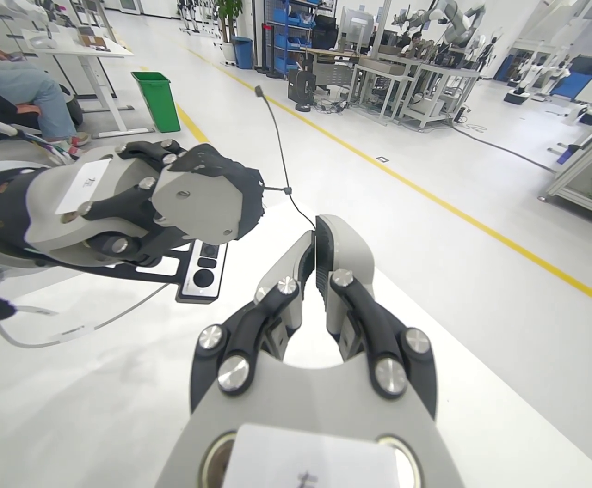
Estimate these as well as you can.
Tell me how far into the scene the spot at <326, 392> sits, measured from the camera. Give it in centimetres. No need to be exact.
5 centimetres

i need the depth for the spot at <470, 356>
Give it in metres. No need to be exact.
0.36 metres

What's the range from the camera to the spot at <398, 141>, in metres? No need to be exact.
2.91 metres

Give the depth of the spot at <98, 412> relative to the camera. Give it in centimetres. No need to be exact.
25 centimetres

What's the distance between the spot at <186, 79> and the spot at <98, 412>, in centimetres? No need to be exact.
463 centimetres

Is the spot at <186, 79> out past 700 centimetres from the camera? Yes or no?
No

